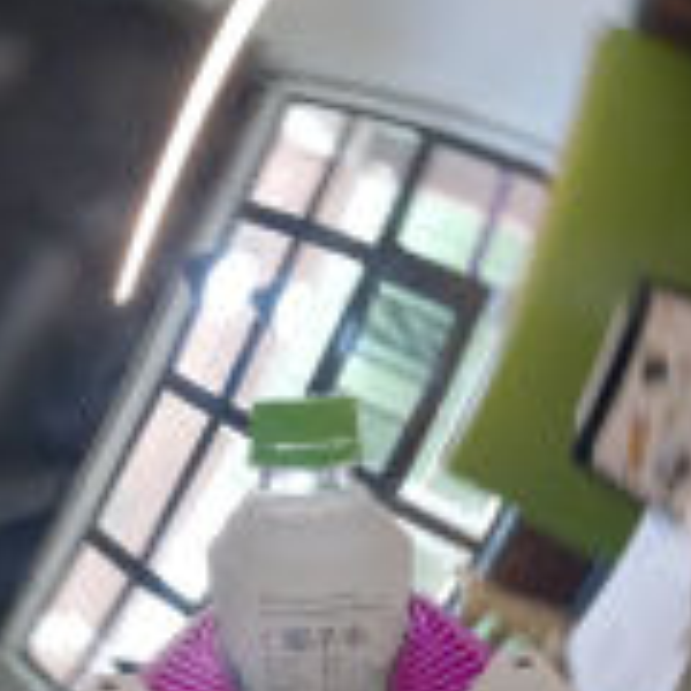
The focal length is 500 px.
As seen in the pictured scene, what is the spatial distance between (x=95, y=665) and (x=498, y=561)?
3.132 m

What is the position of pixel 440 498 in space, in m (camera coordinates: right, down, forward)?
(0.596, 0.923, 2.966)

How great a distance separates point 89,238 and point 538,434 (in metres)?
2.651

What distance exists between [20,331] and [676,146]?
10.125ft

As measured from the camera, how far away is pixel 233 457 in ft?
10.752

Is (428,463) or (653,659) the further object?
(428,463)

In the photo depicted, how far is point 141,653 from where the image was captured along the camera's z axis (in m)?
2.965

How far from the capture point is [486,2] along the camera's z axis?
5.100 feet

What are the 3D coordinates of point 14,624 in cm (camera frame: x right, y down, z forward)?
(-267.0, 221.6, 294.6)

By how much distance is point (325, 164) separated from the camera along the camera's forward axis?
11.107 ft

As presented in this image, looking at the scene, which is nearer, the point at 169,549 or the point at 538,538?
the point at 538,538

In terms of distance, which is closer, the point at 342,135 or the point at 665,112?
the point at 665,112

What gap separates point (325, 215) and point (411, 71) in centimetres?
118.6

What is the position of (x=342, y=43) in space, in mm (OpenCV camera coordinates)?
(17, -1663, 2399)

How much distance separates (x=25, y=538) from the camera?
294.2 centimetres

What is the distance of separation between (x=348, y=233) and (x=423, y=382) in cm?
108.9

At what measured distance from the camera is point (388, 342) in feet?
10.283

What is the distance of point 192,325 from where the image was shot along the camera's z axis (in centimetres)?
349.0

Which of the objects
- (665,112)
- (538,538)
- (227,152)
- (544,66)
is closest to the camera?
(665,112)

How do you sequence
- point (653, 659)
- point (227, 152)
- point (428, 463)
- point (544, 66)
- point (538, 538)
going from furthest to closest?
point (227, 152) > point (428, 463) > point (538, 538) > point (544, 66) > point (653, 659)

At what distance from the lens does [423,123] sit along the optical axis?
3136mm

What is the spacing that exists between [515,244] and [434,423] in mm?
1218

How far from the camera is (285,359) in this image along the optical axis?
329.6 centimetres
